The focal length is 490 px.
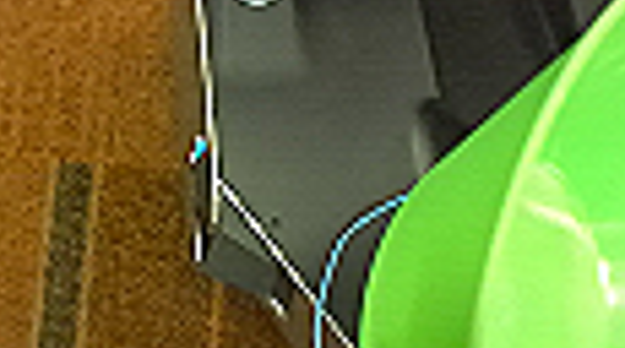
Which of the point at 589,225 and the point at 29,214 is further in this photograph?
the point at 29,214

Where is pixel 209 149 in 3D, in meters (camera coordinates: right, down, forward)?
(-0.090, -0.021, 0.426)

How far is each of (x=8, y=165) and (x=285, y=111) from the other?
449mm

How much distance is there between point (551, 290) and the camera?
0.592ft

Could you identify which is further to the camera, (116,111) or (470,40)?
(116,111)

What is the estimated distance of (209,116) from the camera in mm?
431

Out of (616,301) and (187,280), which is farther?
(187,280)

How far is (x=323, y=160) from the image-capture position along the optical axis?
0.444m

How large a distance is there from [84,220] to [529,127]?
0.674m

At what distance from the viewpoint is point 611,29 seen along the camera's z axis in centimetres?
14.0

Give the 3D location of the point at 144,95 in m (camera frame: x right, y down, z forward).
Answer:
(-0.246, -0.115, 0.712)

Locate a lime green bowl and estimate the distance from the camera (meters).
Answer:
[605,214], 0.182 meters

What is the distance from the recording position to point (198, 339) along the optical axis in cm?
70.3

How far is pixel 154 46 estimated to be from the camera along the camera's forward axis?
2.371ft

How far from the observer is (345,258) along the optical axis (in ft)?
1.358

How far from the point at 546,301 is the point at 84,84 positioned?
68.0cm

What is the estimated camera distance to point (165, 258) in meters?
0.700

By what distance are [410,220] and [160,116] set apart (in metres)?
0.621
